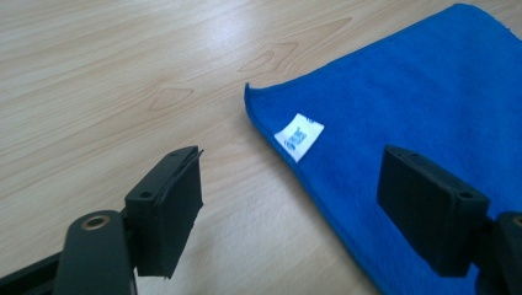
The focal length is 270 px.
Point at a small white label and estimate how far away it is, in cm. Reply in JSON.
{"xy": [296, 138], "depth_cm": 17.0}
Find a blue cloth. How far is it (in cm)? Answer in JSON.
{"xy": [421, 95], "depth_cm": 20.5}
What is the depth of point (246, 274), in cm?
12.8
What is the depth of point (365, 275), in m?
0.134
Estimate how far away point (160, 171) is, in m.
0.080
